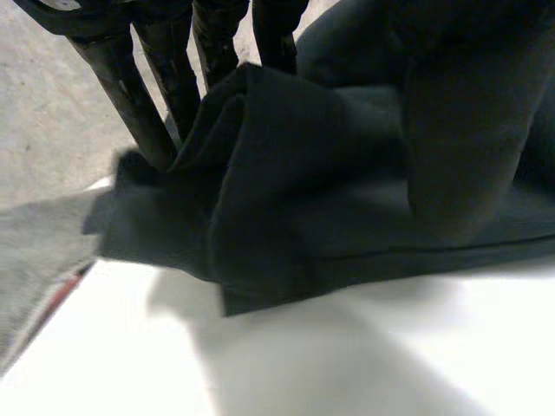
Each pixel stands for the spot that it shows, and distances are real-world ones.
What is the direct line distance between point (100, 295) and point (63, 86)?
0.472 meters
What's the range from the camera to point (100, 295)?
0.224 meters
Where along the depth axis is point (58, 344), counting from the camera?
0.197 meters
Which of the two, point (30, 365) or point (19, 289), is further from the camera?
Point (19, 289)
